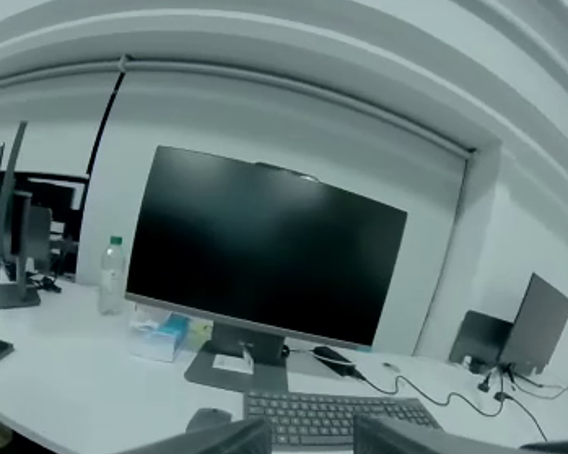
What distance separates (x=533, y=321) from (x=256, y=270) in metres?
1.08

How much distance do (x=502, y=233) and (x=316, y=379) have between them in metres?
1.02

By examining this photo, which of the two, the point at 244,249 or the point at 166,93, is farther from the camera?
the point at 166,93

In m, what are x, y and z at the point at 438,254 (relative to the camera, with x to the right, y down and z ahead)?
(0.742, 0.100, 1.059)

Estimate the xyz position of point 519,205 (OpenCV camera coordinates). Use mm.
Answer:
(1076, -176, 888)

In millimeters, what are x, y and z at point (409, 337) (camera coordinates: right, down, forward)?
(622, 520, 1027)

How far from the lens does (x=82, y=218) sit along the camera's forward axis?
102.7 centimetres

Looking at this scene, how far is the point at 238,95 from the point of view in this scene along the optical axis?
1088 millimetres

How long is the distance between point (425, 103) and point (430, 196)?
413 millimetres

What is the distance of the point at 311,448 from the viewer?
266 mm

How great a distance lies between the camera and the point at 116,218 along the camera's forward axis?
40.50 inches

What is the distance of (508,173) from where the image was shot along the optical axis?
0.89 metres

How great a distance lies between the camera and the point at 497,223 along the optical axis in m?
0.87

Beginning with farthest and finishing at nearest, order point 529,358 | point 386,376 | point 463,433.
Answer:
point 529,358, point 386,376, point 463,433

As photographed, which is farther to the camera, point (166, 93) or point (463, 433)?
point (166, 93)

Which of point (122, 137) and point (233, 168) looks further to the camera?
point (122, 137)

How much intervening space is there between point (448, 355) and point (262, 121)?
1.28 m

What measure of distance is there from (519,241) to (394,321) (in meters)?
0.72

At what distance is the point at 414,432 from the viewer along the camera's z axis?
64mm

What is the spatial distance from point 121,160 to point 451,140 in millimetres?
1529

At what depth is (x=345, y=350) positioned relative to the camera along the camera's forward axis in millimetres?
735

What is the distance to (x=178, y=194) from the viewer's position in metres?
0.49

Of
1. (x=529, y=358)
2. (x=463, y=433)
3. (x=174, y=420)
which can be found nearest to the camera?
(x=174, y=420)
